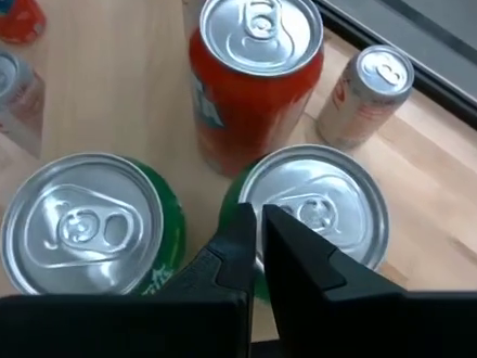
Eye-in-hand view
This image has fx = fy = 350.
[request] So how long's the silver can near (372,89)? Answer in a sentence.
[reply] End to end, the silver can near (372,89) spans about 12.2 cm.
[request] Straight-line distance, the orange-red Fanta can near (257,40) to the silver can near (372,89)? Reply in plain English.
[reply] Straight-line distance, the orange-red Fanta can near (257,40) to the silver can near (372,89): 20.6 cm.
[request] Tell me if the silver can near (372,89) is wider than 3 cm.
[reply] yes
[request] Depth-wise, the green can near (93,230) or the orange-red Fanta can near (257,40): which comes first? Answer in a sentence.
[reply] For the green can near (93,230) versus the orange-red Fanta can near (257,40), closer to the camera is the green can.
